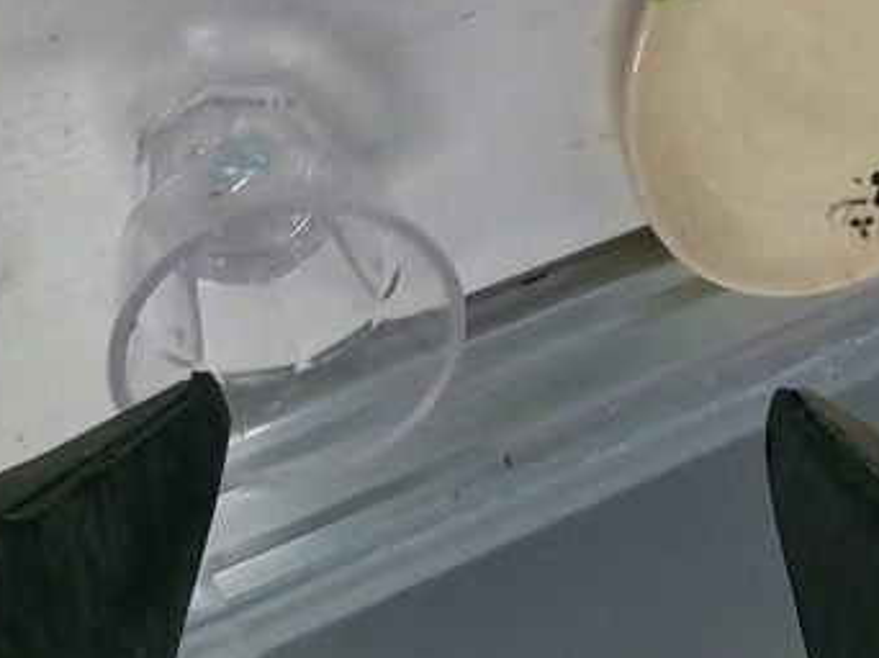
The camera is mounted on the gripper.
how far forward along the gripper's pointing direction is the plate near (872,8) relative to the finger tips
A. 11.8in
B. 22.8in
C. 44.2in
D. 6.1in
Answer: D
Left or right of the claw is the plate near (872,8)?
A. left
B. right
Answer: B
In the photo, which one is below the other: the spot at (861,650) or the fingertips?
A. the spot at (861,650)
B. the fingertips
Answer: A
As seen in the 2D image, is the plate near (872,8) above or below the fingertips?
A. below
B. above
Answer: B
